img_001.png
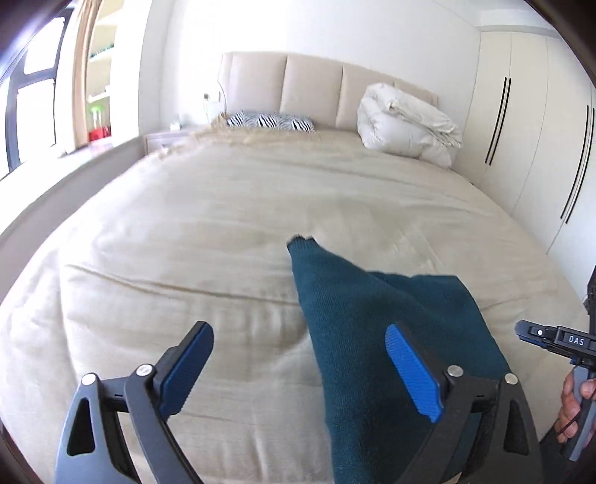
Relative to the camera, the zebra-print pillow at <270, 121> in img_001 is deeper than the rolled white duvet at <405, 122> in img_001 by 0.30 meters.
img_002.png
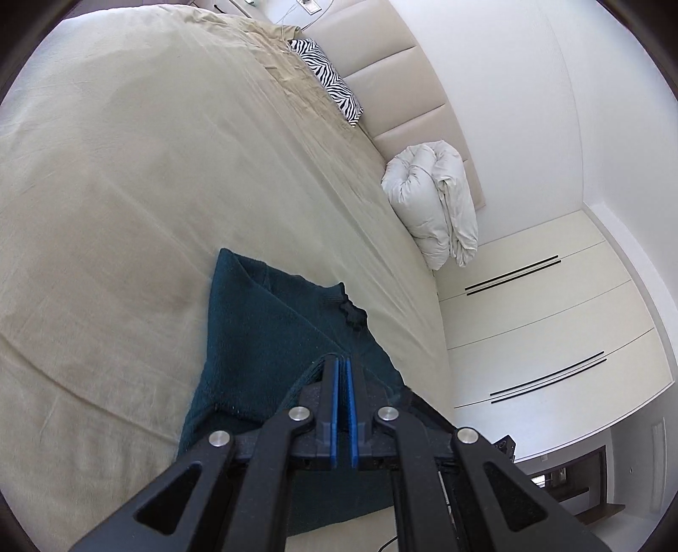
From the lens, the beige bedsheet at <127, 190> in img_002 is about 0.16 meters away.
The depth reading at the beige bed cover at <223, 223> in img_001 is 0.40 meters.
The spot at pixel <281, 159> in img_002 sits 0.43 meters from the camera.
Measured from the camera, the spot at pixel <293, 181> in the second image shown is 0.45 meters away.
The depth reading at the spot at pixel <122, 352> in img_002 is 0.13 meters.
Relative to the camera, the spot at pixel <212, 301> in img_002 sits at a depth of 0.22 meters.
